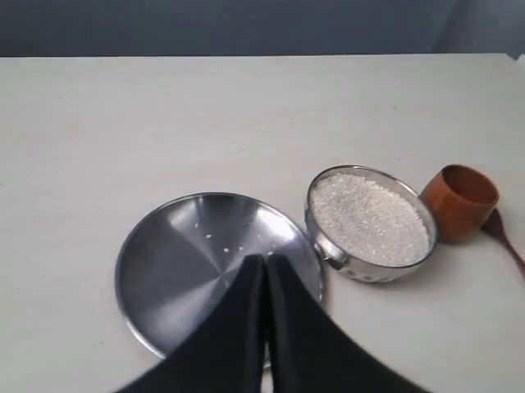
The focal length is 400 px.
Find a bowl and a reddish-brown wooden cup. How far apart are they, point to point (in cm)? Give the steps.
Bowl: pixel (359, 269), depth ≈ 39.1 cm
Reddish-brown wooden cup: pixel (462, 196), depth ≈ 50.6 cm
Offset in the image plane ≈ 16.8 cm
Depth offset = 50.6 - 39.1 = 11.5 cm
Straight-line distance = √(offset in the image plane² + depth offset²) = √(16.8² + 11.5²) = 20.4 cm
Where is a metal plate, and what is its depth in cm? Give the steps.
Location: (179, 261)
Edge pixels: (118, 296), (300, 231)
Size in pixels = √((300 - 118)² + (296 - 231)²) = 193 px
Actual size ≈ 19.7 cm
Distance from the camera = focal length × actual size / size in pixels = 400 × 19.7 / 193 = 40.8 cm
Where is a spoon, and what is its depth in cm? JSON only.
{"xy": [493, 227], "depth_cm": 52.9}
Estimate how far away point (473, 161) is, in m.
0.631
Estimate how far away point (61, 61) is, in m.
0.623
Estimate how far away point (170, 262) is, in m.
0.409
